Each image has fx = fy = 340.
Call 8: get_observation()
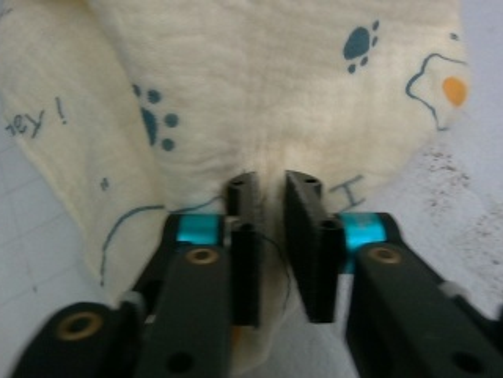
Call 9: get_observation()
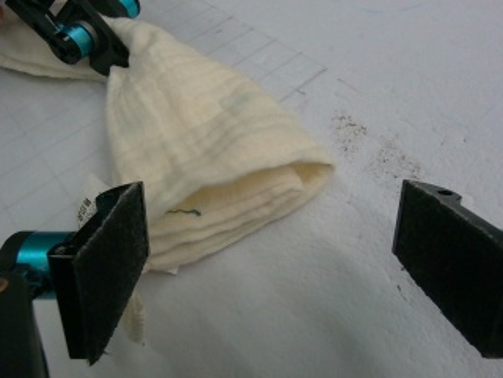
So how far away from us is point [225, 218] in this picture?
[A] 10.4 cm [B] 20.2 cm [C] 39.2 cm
A
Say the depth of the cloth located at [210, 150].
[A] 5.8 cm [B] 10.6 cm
B
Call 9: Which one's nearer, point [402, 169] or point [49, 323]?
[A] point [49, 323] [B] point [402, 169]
A
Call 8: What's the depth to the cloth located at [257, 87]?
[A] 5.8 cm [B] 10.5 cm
B
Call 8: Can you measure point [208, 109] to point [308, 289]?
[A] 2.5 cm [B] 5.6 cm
B
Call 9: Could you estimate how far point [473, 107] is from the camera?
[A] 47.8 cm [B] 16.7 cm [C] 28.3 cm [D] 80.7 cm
B
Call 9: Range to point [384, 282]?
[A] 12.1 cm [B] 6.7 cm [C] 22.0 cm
A
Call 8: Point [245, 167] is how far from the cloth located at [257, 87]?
2.5 cm.
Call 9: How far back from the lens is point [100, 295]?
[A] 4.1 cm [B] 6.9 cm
B
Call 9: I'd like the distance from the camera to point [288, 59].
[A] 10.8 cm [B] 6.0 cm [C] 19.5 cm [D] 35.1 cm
C
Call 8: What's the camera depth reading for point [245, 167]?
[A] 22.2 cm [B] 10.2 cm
B
